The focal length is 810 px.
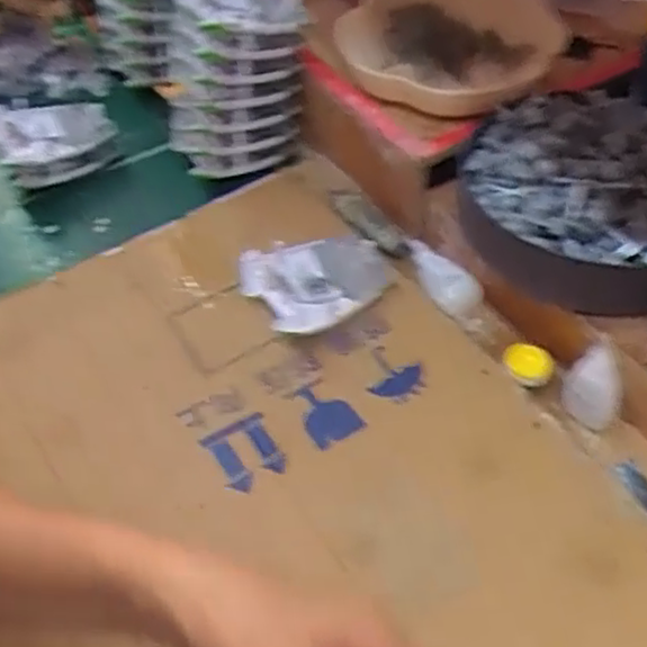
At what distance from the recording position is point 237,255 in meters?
0.678

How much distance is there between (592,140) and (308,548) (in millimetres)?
373

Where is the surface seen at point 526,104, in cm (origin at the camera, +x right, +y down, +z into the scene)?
(16.3, -17.7, 64.1)

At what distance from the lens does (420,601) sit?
488 millimetres

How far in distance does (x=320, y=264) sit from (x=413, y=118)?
154mm

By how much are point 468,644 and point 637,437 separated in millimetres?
197

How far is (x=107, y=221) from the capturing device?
2.469ft

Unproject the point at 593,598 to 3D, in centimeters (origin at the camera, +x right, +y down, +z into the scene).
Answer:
(16.3, 16.5, 49.4)

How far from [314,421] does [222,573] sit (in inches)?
8.72

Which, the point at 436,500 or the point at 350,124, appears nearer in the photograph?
the point at 436,500

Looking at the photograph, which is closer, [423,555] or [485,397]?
[423,555]

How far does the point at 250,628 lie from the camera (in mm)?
361

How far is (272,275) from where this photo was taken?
667 millimetres

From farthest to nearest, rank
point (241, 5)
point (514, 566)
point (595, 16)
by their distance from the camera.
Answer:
point (595, 16) > point (241, 5) > point (514, 566)

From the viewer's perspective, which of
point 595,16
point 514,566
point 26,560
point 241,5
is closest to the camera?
point 26,560

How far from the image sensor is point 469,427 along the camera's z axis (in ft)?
1.897

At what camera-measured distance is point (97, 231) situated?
75.2 cm

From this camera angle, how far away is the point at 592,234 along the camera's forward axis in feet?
1.935

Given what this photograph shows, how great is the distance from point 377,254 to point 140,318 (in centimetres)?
20.1

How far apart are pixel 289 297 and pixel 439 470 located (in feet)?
0.621

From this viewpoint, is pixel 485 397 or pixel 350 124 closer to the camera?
pixel 485 397

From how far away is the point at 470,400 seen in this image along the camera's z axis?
0.594 metres

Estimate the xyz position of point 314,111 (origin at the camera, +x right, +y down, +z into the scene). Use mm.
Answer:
(-9, -200, 759)
